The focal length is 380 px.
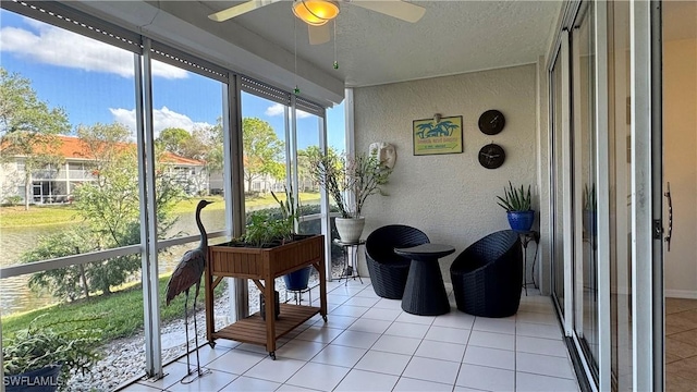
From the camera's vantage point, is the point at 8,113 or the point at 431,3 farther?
the point at 431,3

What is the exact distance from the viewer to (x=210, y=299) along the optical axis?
315 centimetres

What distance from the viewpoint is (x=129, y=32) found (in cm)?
262

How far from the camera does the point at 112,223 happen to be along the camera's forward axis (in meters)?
2.56

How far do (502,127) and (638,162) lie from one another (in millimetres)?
3348

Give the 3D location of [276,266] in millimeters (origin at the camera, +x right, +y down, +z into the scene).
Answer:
(-571, 554, 2990)

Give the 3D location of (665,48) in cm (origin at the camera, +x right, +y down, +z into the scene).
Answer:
(113, -53, 135)

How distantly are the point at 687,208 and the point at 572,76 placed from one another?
68.4 inches

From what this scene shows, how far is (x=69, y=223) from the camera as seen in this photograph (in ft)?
7.60

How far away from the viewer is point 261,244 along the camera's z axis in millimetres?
3135

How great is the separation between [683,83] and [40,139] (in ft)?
12.0

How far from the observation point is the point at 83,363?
91.8 inches

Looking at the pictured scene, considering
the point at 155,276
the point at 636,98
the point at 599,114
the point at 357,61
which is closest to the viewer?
the point at 636,98

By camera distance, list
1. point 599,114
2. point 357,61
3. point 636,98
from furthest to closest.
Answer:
point 357,61 → point 599,114 → point 636,98

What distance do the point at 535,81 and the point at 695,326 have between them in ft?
9.26

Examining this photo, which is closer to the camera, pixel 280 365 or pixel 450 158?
pixel 280 365

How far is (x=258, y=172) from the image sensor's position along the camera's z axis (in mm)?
3994

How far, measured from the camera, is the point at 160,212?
9.45 feet

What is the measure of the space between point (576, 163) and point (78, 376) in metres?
3.58

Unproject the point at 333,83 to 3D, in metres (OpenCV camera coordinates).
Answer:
(-0.18, -1.40, 4.70)

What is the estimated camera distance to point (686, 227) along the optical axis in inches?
126

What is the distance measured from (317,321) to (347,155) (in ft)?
7.89

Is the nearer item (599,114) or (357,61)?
(599,114)
